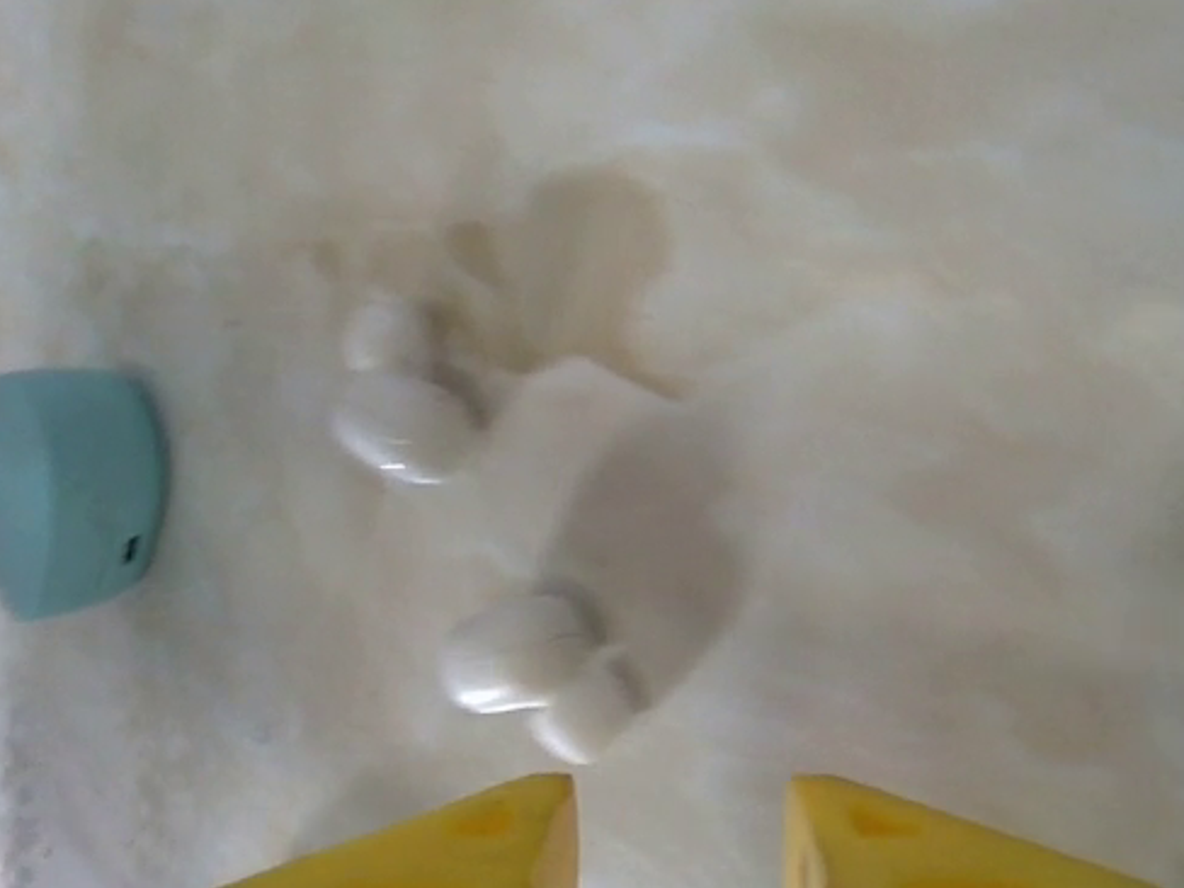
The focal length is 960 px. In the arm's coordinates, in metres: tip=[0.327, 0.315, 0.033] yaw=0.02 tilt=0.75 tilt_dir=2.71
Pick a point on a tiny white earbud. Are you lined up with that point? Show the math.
Tiny white earbud: at (408, 428)
Where the gripper would land, going straight down: (804, 745)
Offset right in the image ≈ -0.056 m
Offset up in the image ≈ 0.034 m
Image right, in the arm's axes = (cos(yaw), sin(yaw)) = (cos(0.02), sin(0.02)) = (1.000, 0.020)
Image up, in the arm's axes = (-sin(yaw), cos(yaw)) = (-0.020, 1.000)
Move = offset right × image right + offset up × image up = -0.056 × (1.000, 0.020) + 0.034 × (-0.020, 1.000) = (-0.057, 0.033) m
Target = tip + move = (0.327, 0.315) + (-0.057, 0.033) = (0.270, 0.348) m
Length of the move = √((-0.057)² + 0.033²) = 0.066 m
Lined up (within 0.02 m)? 0.066 ≥ 0.02, so no
